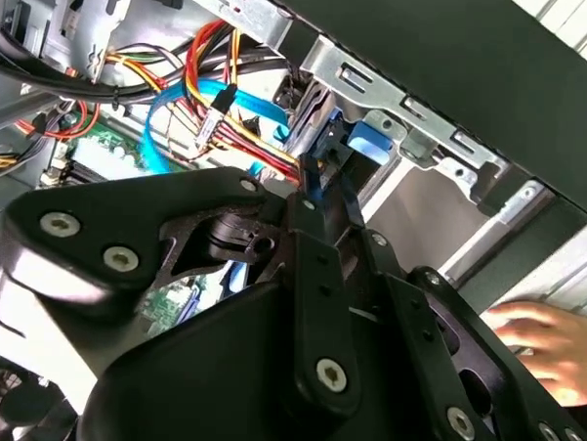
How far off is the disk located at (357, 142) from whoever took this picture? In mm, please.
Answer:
143mm
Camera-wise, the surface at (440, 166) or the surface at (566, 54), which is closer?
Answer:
the surface at (566, 54)
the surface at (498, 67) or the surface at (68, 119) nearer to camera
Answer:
the surface at (498, 67)
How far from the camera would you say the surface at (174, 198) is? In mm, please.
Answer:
91mm
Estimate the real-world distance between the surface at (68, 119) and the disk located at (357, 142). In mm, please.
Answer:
250mm
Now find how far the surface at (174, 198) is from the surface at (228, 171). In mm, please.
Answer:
26mm
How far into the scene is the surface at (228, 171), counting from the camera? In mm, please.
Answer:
113mm
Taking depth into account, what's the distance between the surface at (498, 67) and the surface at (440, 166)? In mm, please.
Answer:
42mm
